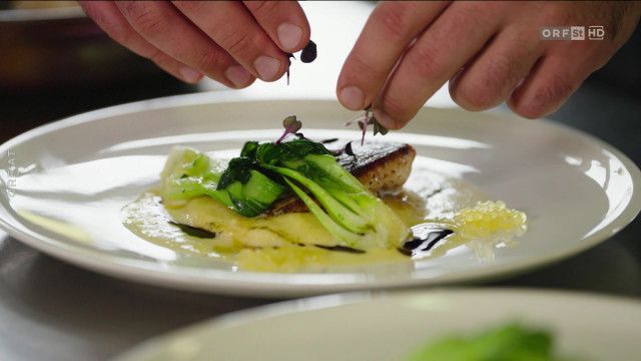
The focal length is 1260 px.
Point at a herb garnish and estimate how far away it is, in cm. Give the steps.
Position in the image: (367, 122)
Edges: (352, 119), (387, 132)
Size in the image = sqrt((387 - 352)^2 + (132 - 119)^2) = 37 px
True size: about 1.7 cm
Depth = focal length * true size / size in the image = 1260 * 1.7 / 37 = 57.9 cm
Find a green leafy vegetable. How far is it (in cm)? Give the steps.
Position in the image: (280, 176)
Edges: (170, 156), (407, 229)
Size in the image = sqrt((407 - 170)^2 + (229 - 156)^2) = 248 px
True size: about 10.9 cm
Depth = focal length * true size / size in the image = 1260 * 10.9 / 248 = 55.4 cm
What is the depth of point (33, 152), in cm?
61.0
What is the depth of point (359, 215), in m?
0.535
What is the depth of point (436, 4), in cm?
50.2
